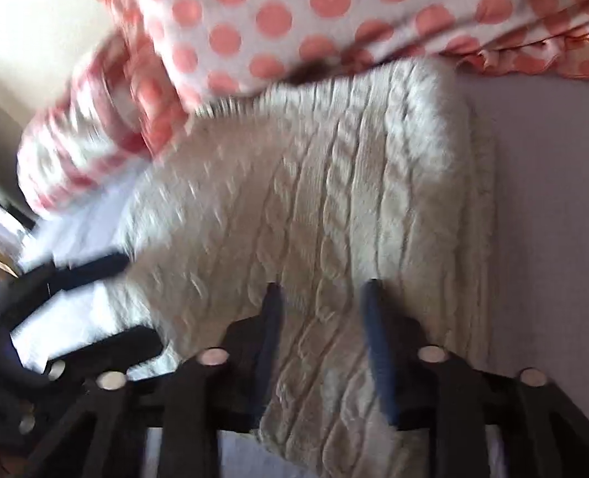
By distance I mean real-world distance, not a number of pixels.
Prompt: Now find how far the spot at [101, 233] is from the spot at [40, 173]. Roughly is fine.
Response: 195mm

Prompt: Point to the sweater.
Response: [324, 190]

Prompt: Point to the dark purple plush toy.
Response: Dark purple plush toy not visible

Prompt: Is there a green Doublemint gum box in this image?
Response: No

